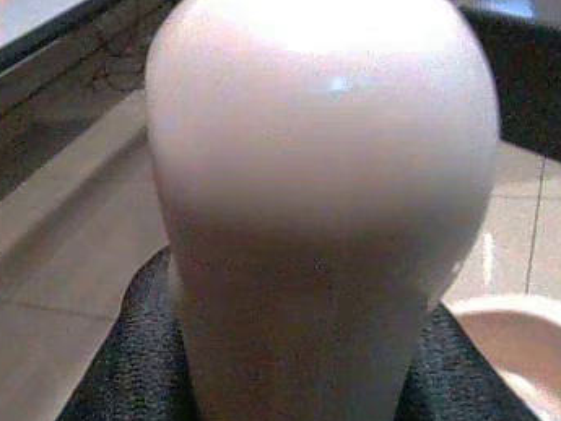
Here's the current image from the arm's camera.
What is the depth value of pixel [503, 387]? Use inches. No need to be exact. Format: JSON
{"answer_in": 3}
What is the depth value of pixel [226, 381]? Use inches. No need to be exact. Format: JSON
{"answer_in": 2}
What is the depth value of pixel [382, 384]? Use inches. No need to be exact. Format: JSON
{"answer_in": 2}
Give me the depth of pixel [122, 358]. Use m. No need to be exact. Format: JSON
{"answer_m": 0.06}
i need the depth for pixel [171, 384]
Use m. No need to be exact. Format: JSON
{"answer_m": 0.06}
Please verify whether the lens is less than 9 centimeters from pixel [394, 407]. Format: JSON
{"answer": true}
